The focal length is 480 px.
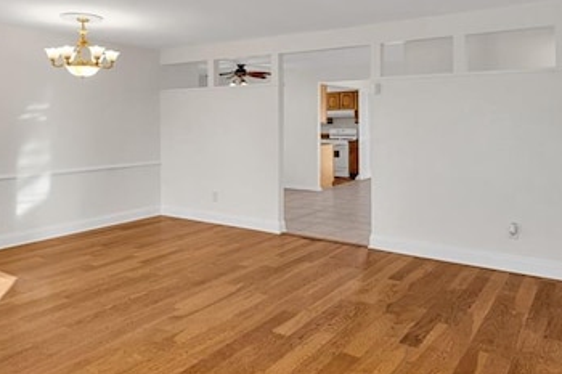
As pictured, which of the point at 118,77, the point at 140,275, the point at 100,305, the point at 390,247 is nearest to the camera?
the point at 100,305

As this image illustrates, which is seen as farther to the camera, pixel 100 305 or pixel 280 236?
pixel 280 236

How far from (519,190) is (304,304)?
2184 millimetres

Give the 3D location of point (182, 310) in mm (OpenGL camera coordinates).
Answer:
(-700, -854, -3490)

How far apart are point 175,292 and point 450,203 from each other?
264 centimetres

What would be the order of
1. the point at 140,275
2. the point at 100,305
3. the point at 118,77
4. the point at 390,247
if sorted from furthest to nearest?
the point at 118,77
the point at 390,247
the point at 140,275
the point at 100,305

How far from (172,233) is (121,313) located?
2382 millimetres

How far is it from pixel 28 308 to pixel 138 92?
3617 mm

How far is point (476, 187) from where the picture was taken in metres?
4.51

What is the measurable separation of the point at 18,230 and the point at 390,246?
155 inches

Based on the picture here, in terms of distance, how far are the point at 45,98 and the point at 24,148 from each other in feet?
1.97

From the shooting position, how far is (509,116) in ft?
14.0

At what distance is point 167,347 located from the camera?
9.64 ft

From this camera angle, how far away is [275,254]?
16.2 feet

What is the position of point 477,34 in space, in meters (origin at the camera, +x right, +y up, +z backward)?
(1.81, 1.41, -4.38)

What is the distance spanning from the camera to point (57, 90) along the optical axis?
17.6ft

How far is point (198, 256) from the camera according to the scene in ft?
15.9

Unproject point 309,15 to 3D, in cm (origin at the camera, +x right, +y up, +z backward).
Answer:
(26, 165, -447)

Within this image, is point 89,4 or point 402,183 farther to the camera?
point 402,183

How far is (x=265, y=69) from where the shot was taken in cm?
919

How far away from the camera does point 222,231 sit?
588 cm

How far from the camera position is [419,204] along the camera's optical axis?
483 cm

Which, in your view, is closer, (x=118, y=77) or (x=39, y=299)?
(x=39, y=299)
